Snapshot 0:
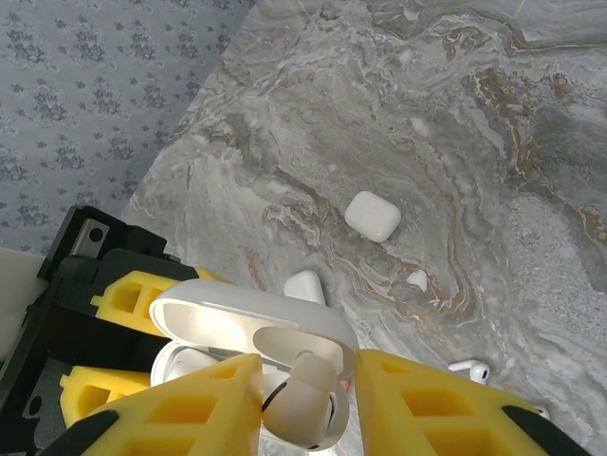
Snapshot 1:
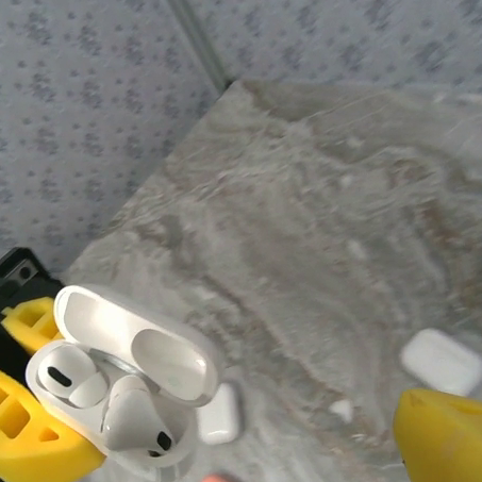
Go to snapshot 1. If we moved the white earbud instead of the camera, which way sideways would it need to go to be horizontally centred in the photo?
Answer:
right
